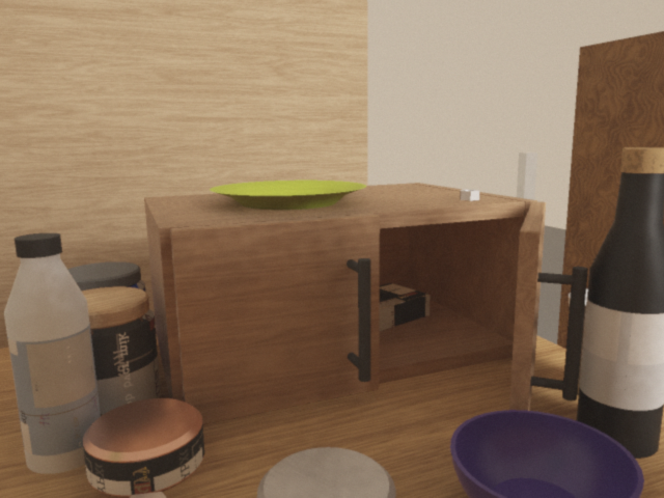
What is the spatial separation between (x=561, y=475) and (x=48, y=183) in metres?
0.832

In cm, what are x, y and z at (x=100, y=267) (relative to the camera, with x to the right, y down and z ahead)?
(-25.0, 2.0, 58.3)

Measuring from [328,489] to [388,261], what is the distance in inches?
19.41

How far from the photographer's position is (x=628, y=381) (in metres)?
0.399

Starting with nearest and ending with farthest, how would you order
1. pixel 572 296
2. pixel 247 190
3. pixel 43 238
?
pixel 43 238 → pixel 572 296 → pixel 247 190

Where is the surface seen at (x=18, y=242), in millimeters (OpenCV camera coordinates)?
(-221, -5, 380)

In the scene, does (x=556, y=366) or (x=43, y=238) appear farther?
(x=556, y=366)

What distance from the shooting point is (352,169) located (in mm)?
1065

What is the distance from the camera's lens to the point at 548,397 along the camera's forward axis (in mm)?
506

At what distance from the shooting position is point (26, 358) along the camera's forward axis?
1.258 feet

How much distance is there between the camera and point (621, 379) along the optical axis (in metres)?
0.401

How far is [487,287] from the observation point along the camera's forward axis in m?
0.636

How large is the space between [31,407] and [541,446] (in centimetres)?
37.0

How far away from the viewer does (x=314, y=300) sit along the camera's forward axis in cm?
47.9

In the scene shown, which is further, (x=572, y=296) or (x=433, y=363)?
(x=433, y=363)

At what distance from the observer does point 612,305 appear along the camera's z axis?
15.62 inches

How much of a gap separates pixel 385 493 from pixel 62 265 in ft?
0.914
